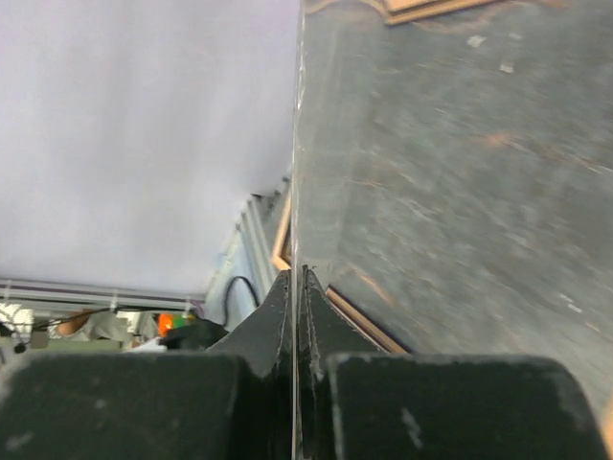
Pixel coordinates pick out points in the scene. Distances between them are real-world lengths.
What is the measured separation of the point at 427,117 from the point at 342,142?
0.458 feet

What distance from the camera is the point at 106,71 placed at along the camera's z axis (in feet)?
1.759

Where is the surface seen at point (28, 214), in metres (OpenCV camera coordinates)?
(-0.439, -0.025, 0.644)

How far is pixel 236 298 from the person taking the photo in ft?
2.365

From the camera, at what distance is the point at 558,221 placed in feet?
0.869

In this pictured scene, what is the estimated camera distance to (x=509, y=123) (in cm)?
30.7

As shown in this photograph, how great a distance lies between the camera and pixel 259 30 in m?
0.548

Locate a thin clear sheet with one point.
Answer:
(297, 172)

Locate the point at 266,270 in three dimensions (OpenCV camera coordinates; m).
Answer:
(-0.061, 0.062, 0.631)

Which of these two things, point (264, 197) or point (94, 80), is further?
point (264, 197)

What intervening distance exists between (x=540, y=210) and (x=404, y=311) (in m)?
0.145

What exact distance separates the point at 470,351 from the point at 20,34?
1.932 ft

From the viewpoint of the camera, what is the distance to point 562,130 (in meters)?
0.272

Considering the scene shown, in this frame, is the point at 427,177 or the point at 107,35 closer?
the point at 427,177

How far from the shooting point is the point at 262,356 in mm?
74

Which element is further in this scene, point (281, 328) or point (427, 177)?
point (427, 177)

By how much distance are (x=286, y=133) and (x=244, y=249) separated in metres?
0.211

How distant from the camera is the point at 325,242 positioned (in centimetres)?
50.2
